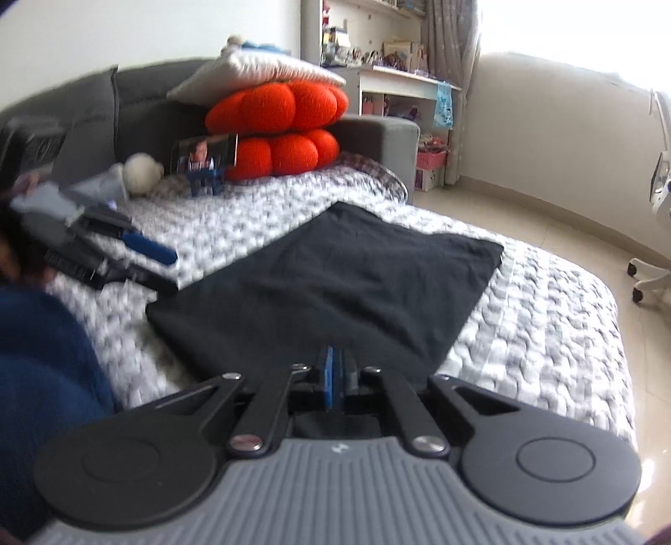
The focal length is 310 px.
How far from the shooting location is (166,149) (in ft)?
2.596

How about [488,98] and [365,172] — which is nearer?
[365,172]

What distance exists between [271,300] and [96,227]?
180mm

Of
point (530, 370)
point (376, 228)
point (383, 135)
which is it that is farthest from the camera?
point (383, 135)

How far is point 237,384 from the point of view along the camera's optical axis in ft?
0.266

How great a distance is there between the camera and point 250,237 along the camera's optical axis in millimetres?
410

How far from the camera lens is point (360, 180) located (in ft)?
2.405

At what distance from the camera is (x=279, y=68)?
2.107 ft

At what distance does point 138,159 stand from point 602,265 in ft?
6.586

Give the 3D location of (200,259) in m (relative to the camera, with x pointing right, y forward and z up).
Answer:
(-0.168, 0.361, 0.023)

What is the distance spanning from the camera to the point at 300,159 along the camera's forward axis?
0.681 m

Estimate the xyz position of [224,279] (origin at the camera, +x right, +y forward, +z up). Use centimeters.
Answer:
(-11.6, 31.0, -0.1)

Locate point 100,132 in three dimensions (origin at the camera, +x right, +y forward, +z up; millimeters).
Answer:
(-687, 637, 424)

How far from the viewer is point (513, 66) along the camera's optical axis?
145.8cm

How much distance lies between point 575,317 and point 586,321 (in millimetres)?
15

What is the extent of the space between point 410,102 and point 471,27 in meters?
0.729

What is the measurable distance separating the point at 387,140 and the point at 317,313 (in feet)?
2.094

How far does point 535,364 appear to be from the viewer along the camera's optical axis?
0.705 feet

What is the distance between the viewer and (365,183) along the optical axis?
29.20 inches

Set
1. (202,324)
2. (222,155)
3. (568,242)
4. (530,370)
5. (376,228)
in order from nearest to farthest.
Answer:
(530,370) < (202,324) < (376,228) < (222,155) < (568,242)

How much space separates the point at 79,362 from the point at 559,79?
7.738 ft

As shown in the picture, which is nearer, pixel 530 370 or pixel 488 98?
pixel 530 370
